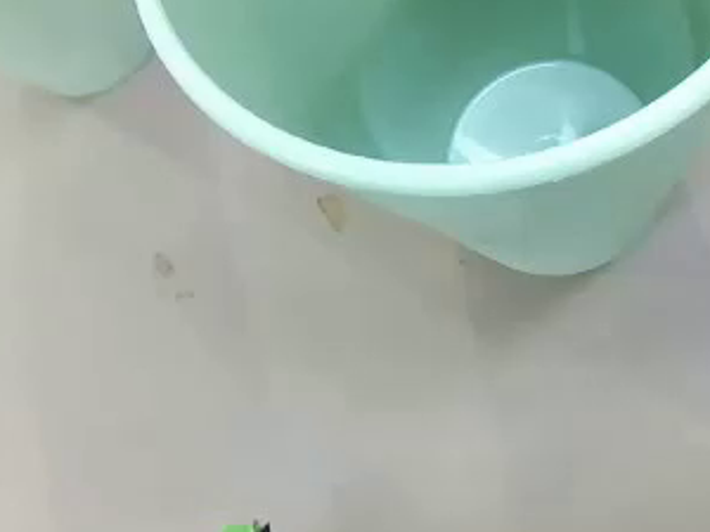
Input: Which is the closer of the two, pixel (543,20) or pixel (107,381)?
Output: That would be pixel (543,20).
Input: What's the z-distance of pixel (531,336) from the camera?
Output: That's 24.1 cm.
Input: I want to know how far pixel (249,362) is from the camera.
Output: About 26.4 cm.
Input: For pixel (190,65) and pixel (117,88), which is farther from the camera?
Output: Pixel (117,88) is further away.
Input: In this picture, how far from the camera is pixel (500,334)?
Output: 24.3 cm or so.
